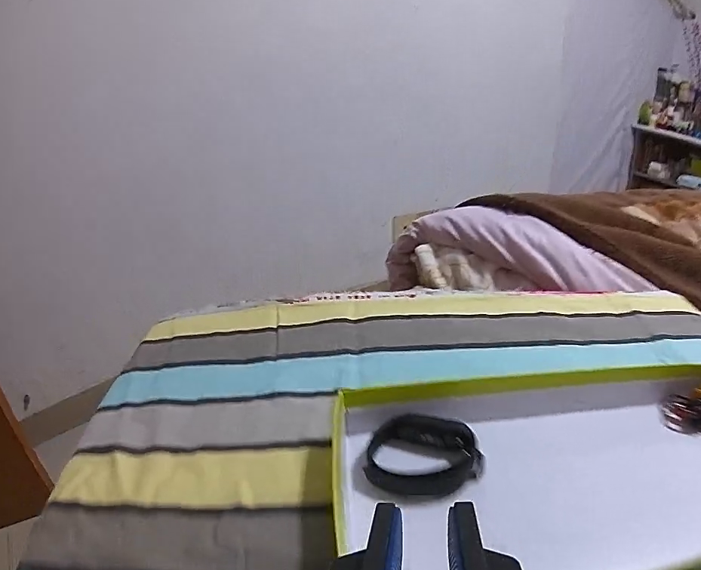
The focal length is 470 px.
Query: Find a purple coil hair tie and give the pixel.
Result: I can't spot any purple coil hair tie.
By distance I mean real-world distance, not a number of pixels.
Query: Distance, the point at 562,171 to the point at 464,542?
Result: 2072 millimeters
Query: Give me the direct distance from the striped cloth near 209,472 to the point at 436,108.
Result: 1433 millimeters
